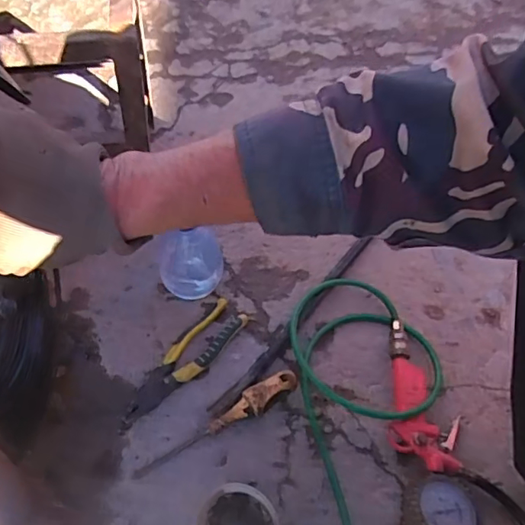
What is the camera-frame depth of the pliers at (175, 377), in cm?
66.5
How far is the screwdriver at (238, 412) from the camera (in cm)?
61.1
